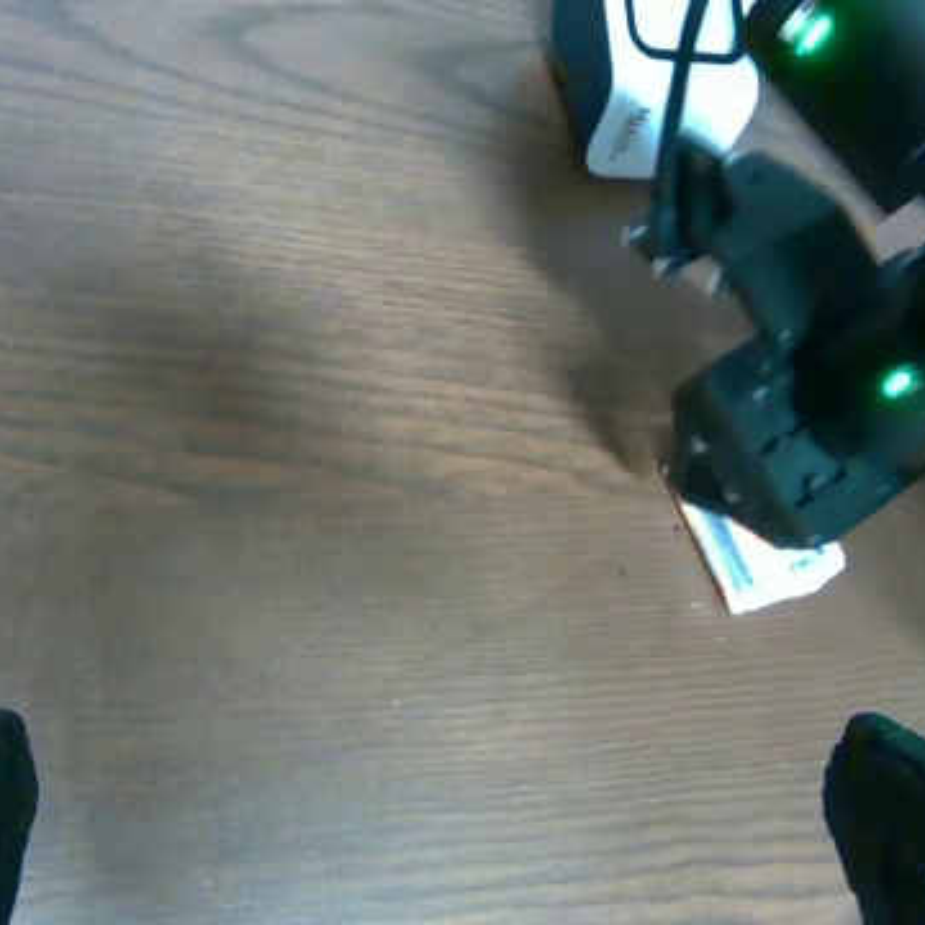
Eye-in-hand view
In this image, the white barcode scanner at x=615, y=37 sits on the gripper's right.
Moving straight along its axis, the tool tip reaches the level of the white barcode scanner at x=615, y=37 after 14.8 in.
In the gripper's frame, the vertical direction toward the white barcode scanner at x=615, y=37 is up.
